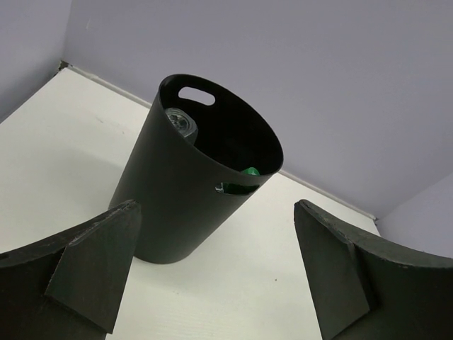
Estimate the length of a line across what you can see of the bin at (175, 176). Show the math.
Physical span ~ 16.9 cm
Edge pixels: (142, 127), (227, 217)
Span in pixels = sqrt((227 - 142)**2 + (217 - 127)**2) = 124 px
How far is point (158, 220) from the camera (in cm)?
38.7
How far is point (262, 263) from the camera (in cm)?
58.3
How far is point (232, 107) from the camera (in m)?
0.458
